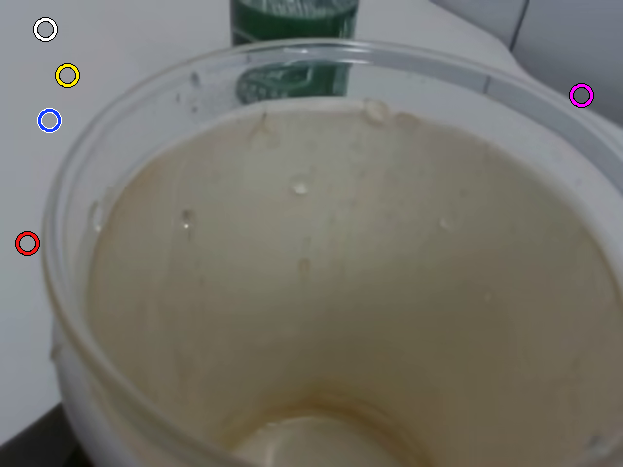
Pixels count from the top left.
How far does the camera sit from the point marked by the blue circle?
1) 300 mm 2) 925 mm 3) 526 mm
1)
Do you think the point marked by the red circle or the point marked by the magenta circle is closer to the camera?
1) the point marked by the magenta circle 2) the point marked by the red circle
2)
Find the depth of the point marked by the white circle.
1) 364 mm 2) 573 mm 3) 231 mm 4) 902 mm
1)
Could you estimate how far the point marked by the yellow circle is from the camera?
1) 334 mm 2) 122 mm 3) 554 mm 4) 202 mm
1)
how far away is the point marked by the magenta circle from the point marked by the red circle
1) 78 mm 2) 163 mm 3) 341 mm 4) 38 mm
3)
